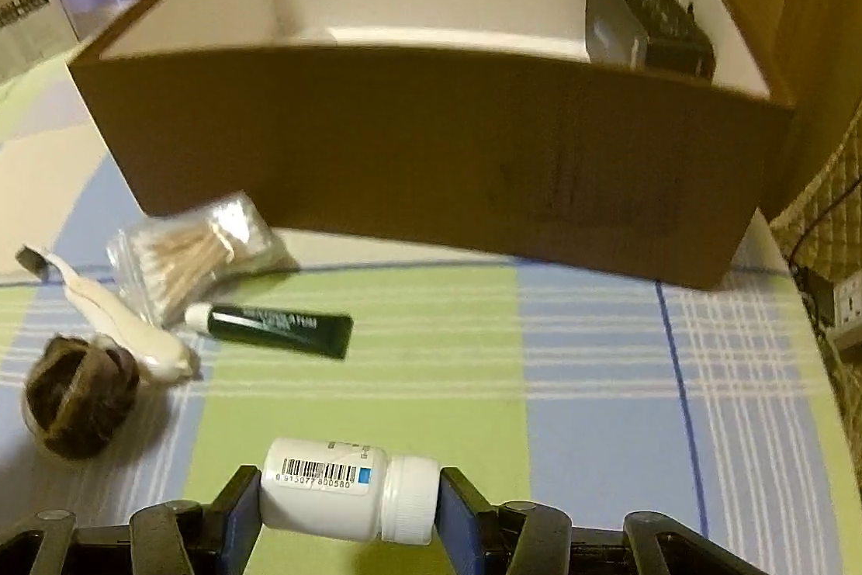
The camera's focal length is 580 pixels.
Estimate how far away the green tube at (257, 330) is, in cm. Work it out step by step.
True size ≈ 8.5 cm
Edge pixels: (184, 324), (350, 338)
Size in the image = √((350 - 184)² + (338 - 324)²) = 167 px
Distance from the camera = focal length × true size / size in the image = 580 × 8.5 / 167 = 29.5 cm
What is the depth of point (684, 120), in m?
0.18
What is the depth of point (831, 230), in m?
0.59
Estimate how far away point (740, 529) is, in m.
0.19
